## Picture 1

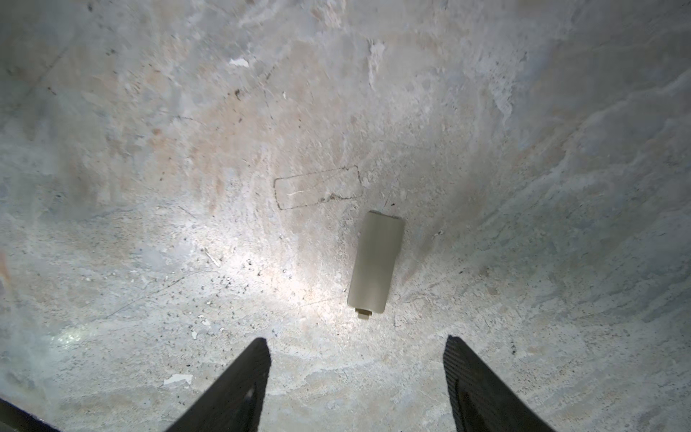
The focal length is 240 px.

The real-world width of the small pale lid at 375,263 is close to 2.4 centimeters.
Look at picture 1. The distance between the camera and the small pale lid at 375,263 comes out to 15.0 centimeters.
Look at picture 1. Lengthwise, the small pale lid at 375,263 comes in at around 6.1 centimeters.
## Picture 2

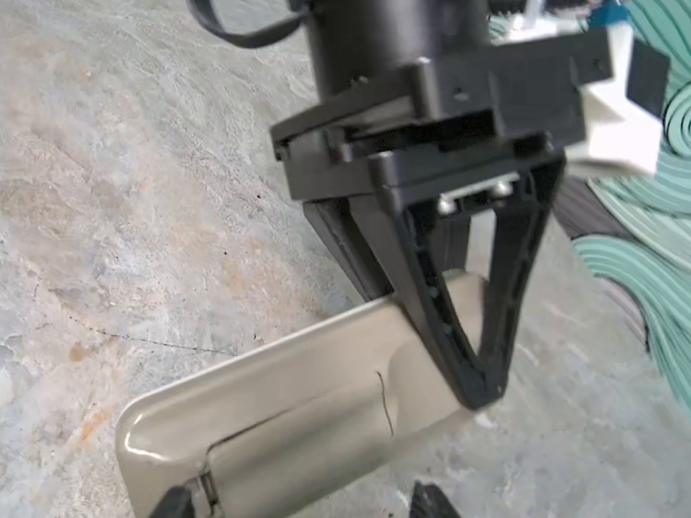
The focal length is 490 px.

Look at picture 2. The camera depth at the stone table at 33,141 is 37.4 centimeters.
